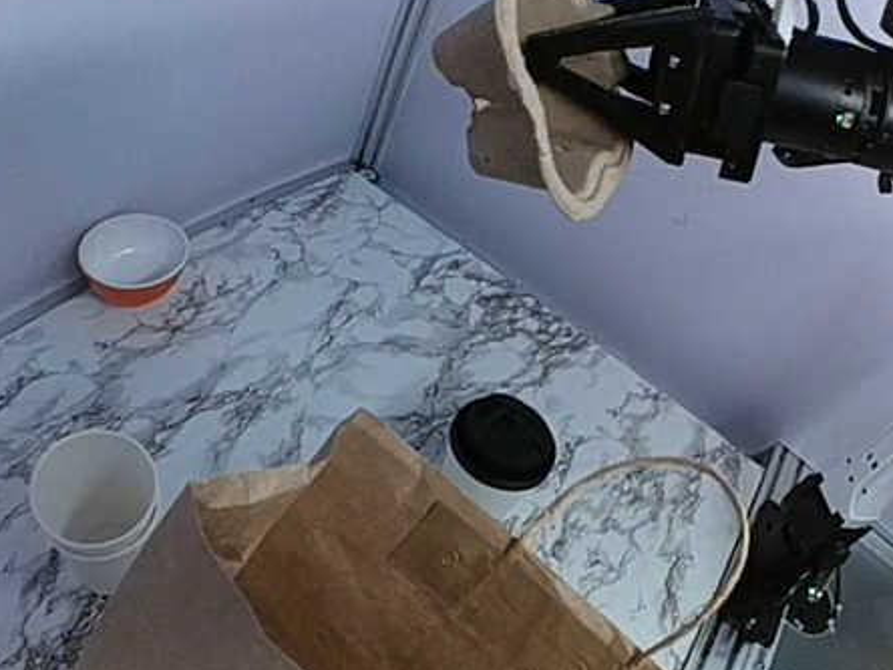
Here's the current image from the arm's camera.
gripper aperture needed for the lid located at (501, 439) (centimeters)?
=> About 8.4 cm.
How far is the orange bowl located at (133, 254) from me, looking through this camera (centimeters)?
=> Maybe 60.9 cm.
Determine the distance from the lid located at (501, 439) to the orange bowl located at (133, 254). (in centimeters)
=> Around 44.5 cm.
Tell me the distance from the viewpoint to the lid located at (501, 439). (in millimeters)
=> Its depth is about 533 mm.
